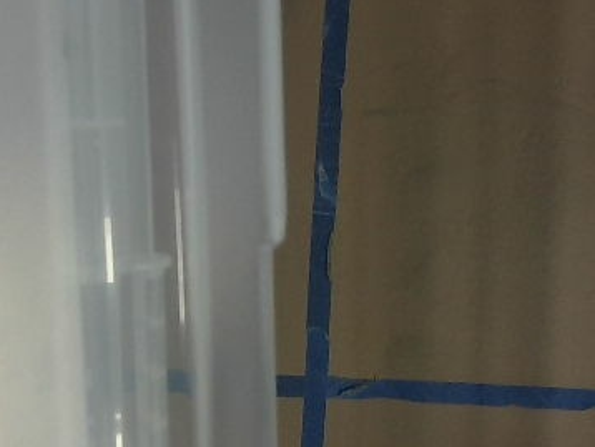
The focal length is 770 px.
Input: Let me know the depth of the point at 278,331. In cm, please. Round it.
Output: Depth: 33 cm.
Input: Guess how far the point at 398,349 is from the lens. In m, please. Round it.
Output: Around 0.34 m.
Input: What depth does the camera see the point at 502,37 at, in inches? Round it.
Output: 12 in, roughly.
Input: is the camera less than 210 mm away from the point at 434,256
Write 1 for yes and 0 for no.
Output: 0
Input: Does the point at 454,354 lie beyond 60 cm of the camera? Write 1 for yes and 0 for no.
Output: 0
